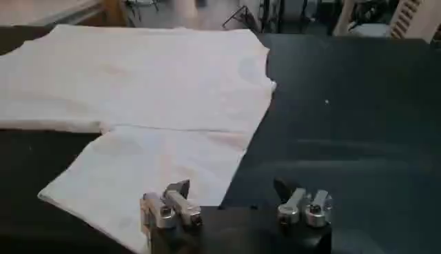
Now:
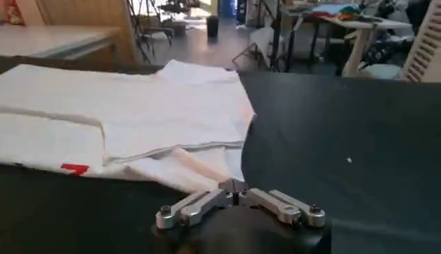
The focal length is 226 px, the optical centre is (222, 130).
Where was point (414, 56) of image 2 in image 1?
[399, 14]
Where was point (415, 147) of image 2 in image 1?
[378, 88]
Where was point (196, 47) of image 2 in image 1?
[183, 12]
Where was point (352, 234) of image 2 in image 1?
[324, 144]
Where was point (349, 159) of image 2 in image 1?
[326, 99]
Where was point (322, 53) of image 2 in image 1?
[313, 14]
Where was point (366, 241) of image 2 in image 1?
[332, 148]
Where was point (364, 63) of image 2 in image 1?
[354, 22]
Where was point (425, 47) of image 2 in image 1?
[409, 4]
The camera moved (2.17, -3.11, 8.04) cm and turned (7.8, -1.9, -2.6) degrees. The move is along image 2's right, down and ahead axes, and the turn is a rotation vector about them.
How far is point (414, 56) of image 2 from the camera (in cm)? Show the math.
In image 1: (399, 14)
Lens distortion: small
Corrected for the turn = (399, 14) rotated by (-7.8, 1.9, 2.6) degrees = (405, 56)
Parallax in x = 405 - 414 = -9 px, too small to triangulate
Depth by eye ≈ 112.4 cm
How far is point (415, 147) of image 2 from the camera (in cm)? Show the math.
In image 1: (378, 88)
Lens distortion: small
Corrected for the turn = (378, 88) rotated by (-7.8, 1.9, 2.6) degrees = (388, 126)
Parallax in x = 388 - 415 = -27 px
Pixels from centre = 388 - 222 = 166 px
Depth = (focal length * move right - pixels from centre * move ahead) / parallax = (226 * 2.17 - 166 * 8.04) / (-27) = (490.42 - 1334.64) / (-27) = -844.22 / (-27) = 31.3 cm
